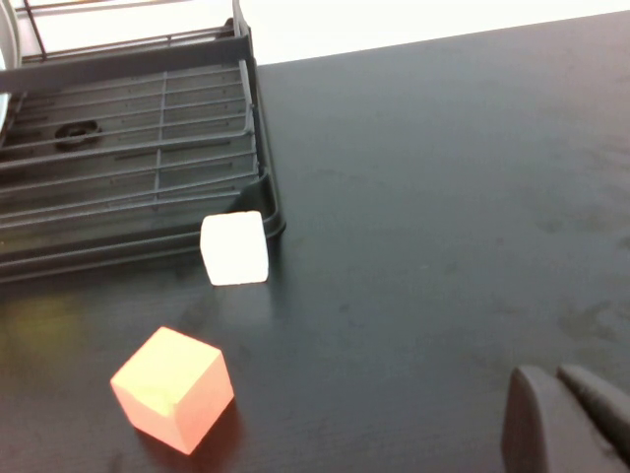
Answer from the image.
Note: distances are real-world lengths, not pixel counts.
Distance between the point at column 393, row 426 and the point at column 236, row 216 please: About 156 mm.
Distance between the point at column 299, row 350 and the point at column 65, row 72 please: About 197 mm.
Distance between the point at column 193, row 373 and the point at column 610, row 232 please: About 274 mm.
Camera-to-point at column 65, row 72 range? About 326 mm.
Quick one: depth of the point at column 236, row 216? About 366 mm.
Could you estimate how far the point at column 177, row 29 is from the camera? About 609 mm.
